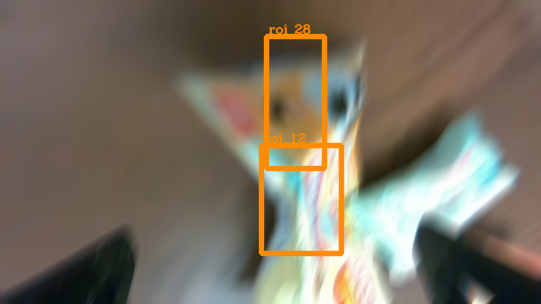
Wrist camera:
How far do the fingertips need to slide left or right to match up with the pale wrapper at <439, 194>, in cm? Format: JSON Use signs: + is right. {"right_cm": 12.3}
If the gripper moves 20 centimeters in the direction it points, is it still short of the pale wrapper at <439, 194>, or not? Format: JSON {"answer": false}
